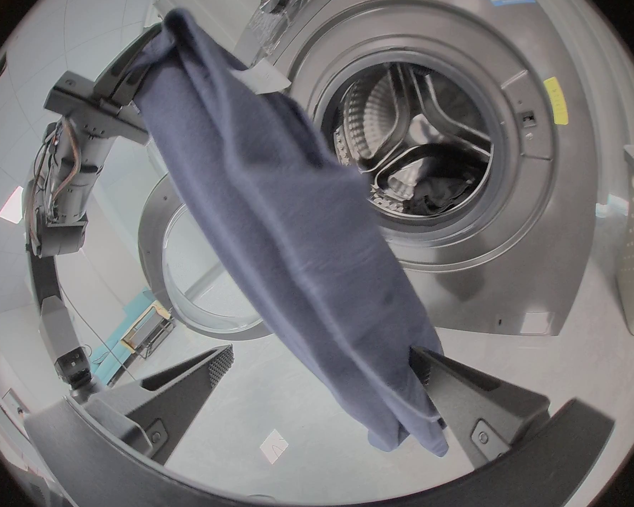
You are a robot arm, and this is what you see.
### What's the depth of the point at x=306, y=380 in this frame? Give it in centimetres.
54.9 cm

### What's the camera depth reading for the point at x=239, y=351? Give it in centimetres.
88.7 cm

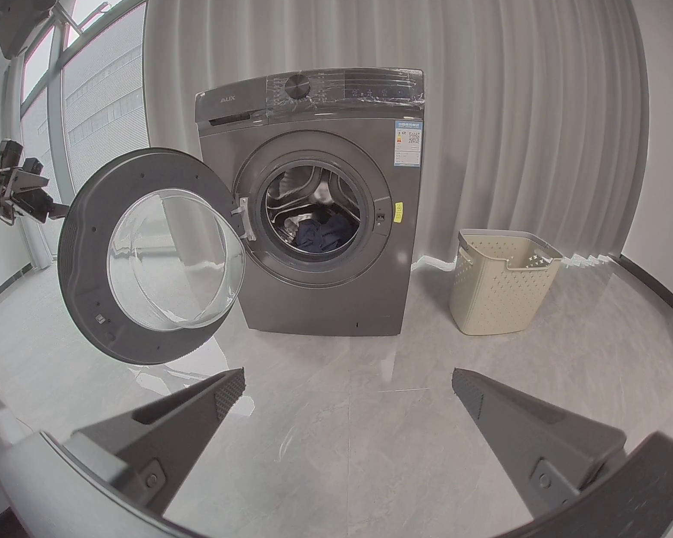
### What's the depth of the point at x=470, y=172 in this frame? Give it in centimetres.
98.5 cm

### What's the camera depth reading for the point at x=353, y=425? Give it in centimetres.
54.3 cm

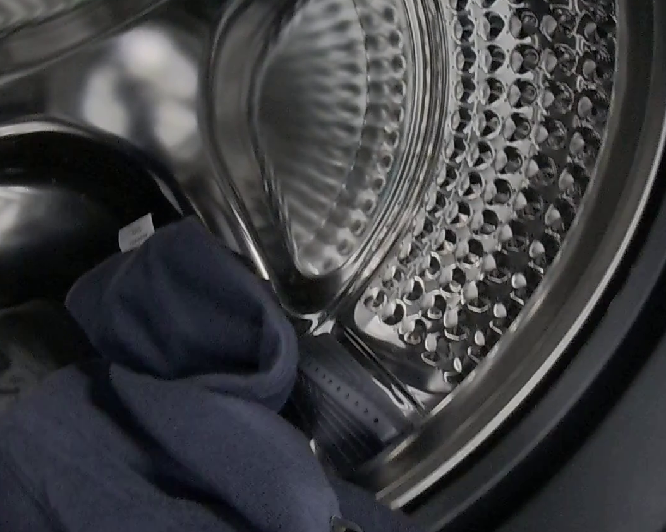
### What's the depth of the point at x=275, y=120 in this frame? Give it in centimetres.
23.5 cm

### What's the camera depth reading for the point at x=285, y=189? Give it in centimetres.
26.3 cm

